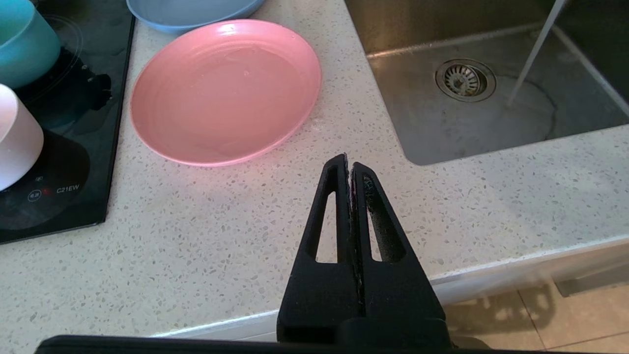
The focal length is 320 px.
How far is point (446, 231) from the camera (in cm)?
26.4
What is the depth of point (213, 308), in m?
0.25
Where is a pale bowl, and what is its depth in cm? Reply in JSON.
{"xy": [14, 137], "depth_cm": 30.7}
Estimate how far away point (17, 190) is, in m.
0.32
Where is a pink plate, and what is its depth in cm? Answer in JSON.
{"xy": [224, 91], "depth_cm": 36.4}
